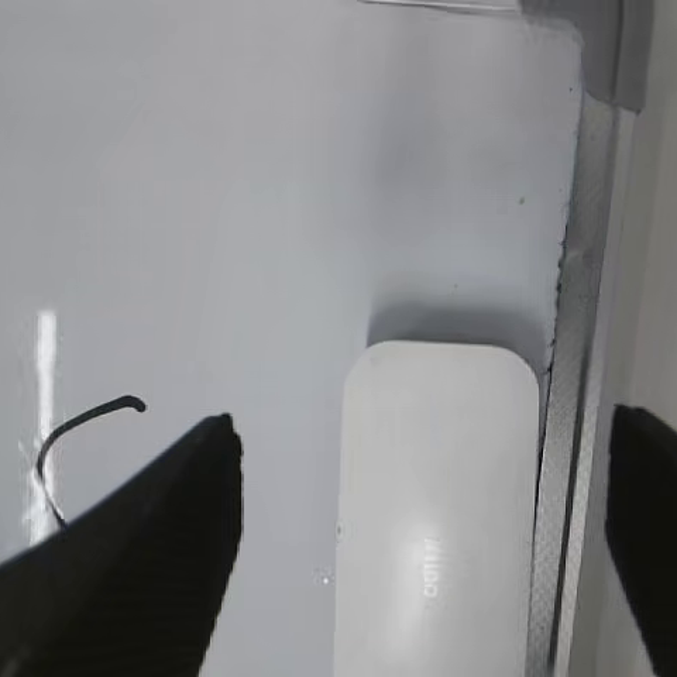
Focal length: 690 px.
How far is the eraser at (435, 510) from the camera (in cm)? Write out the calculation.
Physical size ~ 6.8 cm
Edges: (339, 507), (532, 514)
Size in pixels = sqrt((532 - 339)**2 + (514 - 507)**2) = 193 px
Depth = focal length * physical size / size in pixels = 690 * 6.8 / 193 = 24.3 cm
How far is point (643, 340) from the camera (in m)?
0.239
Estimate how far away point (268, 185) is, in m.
0.242
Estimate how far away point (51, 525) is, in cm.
25.9
